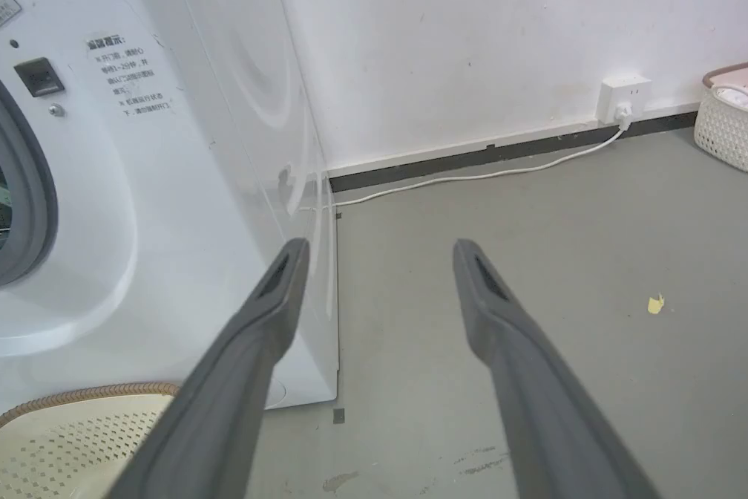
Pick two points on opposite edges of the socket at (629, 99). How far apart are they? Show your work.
Actual size ≈ 10.7 cm
Endpoints: (599, 99), (647, 99)
Size in pixels = 647 - 599 = 48 px
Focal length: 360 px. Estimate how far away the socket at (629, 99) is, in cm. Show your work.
Distance = focal length × actual size / size in pixels = 360 × 10.7 / 48 = 80.2 cm
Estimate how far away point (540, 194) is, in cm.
77.9
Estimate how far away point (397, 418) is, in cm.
49.3
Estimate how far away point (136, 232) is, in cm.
28.5
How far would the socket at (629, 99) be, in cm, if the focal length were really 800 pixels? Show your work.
Distance = focal length × actual size / size in pixels = 800 × 10.7 / 48 = 178.3 cm
